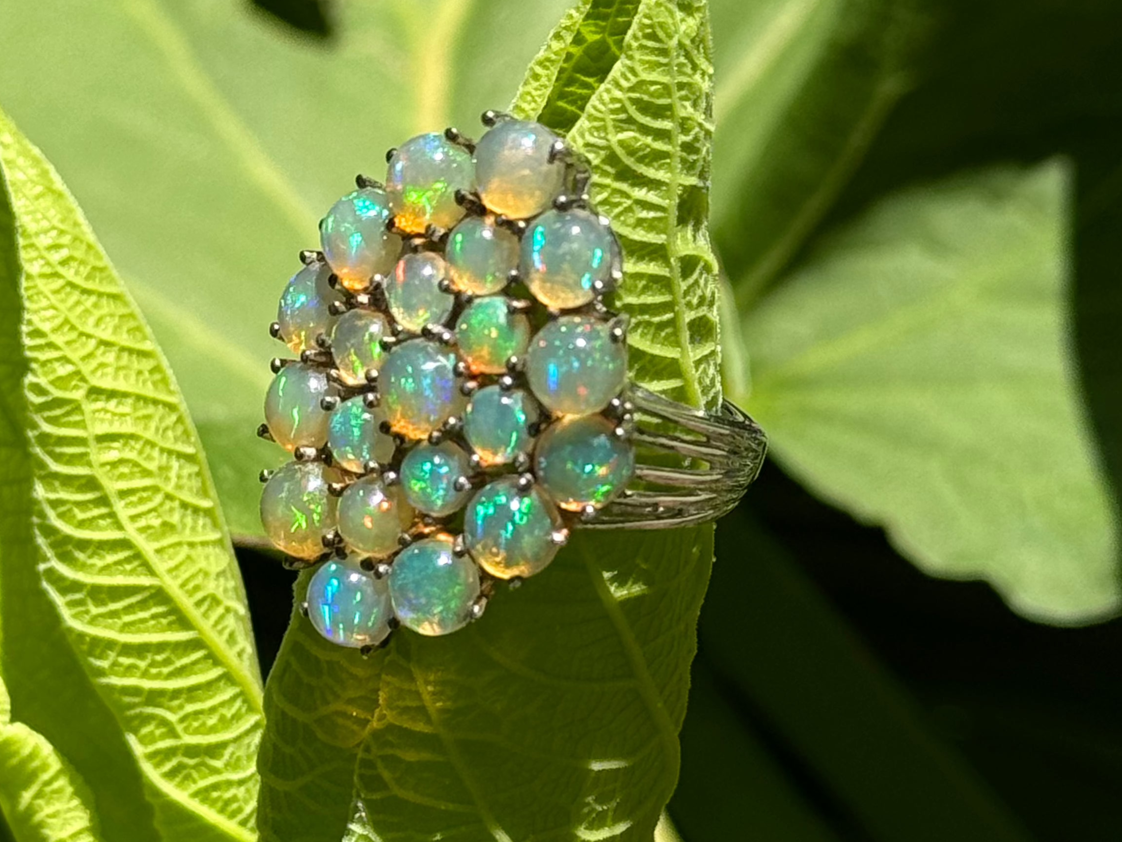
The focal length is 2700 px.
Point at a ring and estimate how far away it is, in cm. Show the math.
Position in the image: (470, 391)
Edge pixels: (421, 632), (523, 120)
Size in pixels = sqrt((523 - 421)^2 + (632 - 120)^2) = 522 px
Actual size: about 2.4 cm
Distance from the camera = focal length * actual size / size in pixels = 2700 * 2.4 / 522 = 12.4 cm
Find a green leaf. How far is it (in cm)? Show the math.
Position in the image: (946, 390)
Edge pixels: (870, 211), (1049, 617)
Size in pixels = sqrt((1049 - 870)^2 + (617 - 211)^2) = 444 px
Actual size: about 3.1 cm
Distance from the camera = focal length * actual size / size in pixels = 2700 * 3.1 / 444 = 18.9 cm
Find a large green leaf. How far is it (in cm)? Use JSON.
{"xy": [81, 578], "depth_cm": 13.2}
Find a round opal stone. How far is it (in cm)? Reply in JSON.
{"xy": [568, 258], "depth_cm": 12.0}
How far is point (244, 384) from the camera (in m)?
0.187
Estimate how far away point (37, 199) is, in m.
0.127
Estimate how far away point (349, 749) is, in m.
0.126
